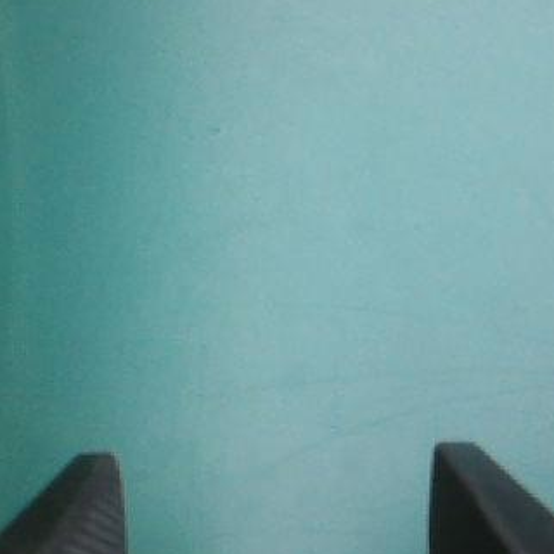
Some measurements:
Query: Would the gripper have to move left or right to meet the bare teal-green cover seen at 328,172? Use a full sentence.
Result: To reach the bare teal-green cover seen at 328,172, the hand has to go right.
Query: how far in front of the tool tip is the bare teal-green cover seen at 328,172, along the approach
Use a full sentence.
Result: In the gripper's forward direction, the gap from the tips to the bare teal-green cover seen at 328,172 measures 0.247 meters.
